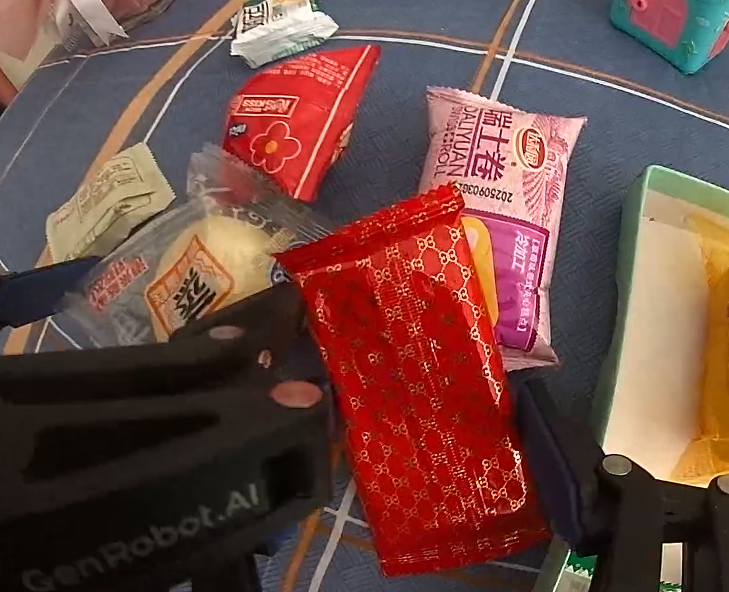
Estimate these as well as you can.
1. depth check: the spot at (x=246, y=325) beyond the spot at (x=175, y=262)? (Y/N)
N.
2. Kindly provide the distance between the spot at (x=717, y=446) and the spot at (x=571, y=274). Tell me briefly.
Roughly 3.2 inches in a straight line.
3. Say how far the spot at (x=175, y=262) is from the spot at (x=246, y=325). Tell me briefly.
Close to 2.0 inches.
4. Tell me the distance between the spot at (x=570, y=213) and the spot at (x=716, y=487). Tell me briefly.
I'd say 4.6 inches.
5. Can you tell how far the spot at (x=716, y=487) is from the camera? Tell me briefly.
It's 2.2 inches away.
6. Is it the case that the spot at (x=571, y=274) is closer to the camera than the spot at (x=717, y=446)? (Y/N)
N.
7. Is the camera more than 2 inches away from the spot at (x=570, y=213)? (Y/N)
Y.
